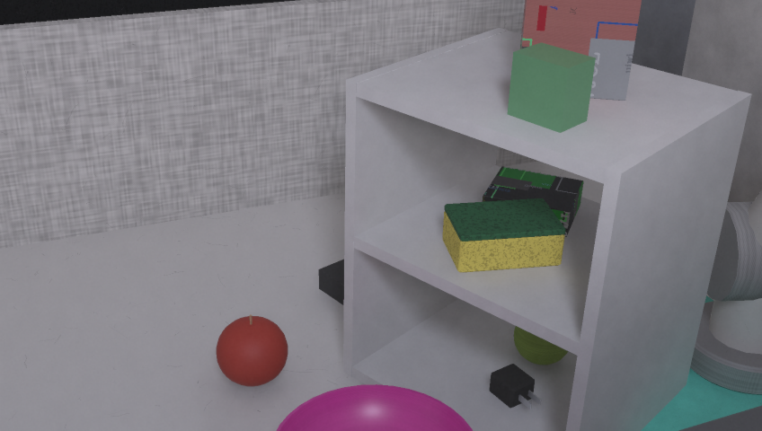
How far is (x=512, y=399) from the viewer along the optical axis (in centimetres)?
92.3

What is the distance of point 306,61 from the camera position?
1.258 meters

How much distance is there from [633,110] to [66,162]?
73.0cm

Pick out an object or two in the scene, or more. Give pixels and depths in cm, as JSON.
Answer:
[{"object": "plug", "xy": [513, 386], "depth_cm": 92.1}, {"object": "sponge", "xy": [502, 234], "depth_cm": 84.2}]

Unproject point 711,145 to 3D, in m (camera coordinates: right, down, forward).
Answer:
(0.284, -0.060, 0.804)

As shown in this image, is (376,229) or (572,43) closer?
(572,43)

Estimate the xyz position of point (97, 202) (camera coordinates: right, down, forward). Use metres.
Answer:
(-0.373, -0.017, 1.230)

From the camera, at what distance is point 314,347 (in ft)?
3.402

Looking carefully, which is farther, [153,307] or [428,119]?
[153,307]

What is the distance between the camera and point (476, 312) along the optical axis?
1.080m

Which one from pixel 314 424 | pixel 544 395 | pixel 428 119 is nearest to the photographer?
pixel 428 119

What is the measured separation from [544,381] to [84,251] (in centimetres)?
61.2

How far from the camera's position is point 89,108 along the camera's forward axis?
3.839 ft

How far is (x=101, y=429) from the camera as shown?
908mm

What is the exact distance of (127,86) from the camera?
3.861 feet

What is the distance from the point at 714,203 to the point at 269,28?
0.620m

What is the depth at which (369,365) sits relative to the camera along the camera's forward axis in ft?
3.239

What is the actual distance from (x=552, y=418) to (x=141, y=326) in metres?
0.469
